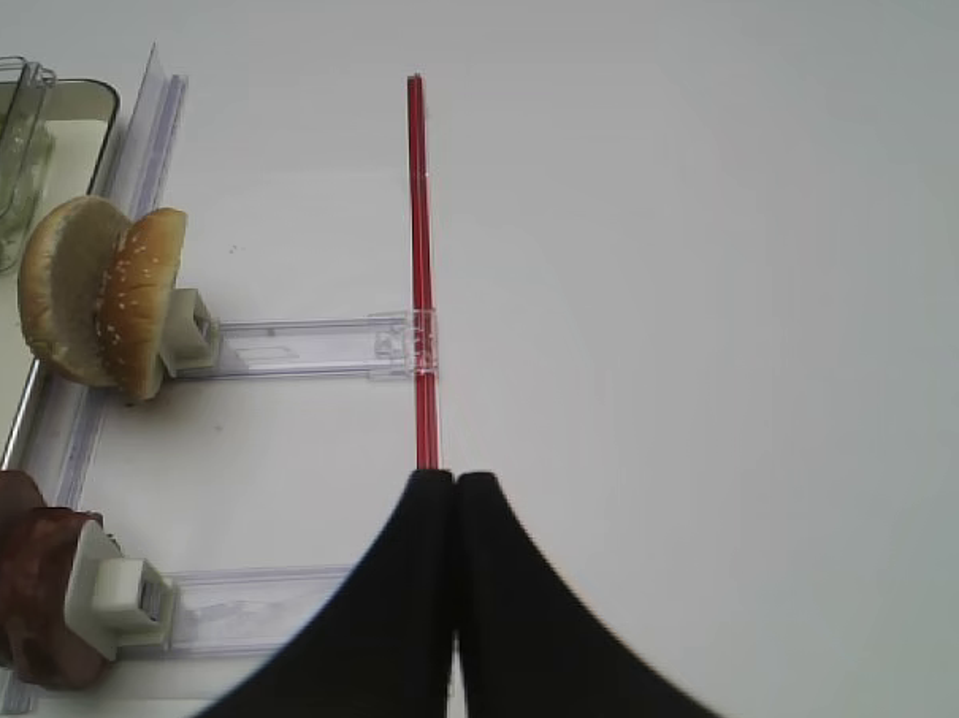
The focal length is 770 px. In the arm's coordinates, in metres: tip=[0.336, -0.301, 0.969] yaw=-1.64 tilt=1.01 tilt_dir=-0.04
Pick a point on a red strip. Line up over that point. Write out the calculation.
Red strip: at (417, 265)
Going straight down, the gripper lands: below the image
Offset right in the image ≈ -0.029 m
Offset up in the image ≈ 0.243 m
Image right, in the arm's axes = (cos(yaw), sin(yaw)) = (cos(-1.64), sin(-1.64)) = (-0.069, -0.998)
Image up, in the arm's axes = (-sin(yaw), cos(yaw)) = (0.998, -0.069)
Move = offset right × image right + offset up × image up = -0.029 × (-0.069, -0.998) + 0.243 × (0.998, -0.069) = (0.245, 0.012) m
New position = tip + move = (0.336, -0.301) + (0.245, 0.012) = (0.581, -0.289) m
Length of the move = √(0.245² + 0.012²) = 0.245 m
Lined up before the move (within 0.02 m)? 0.245 ≥ 0.02, so no
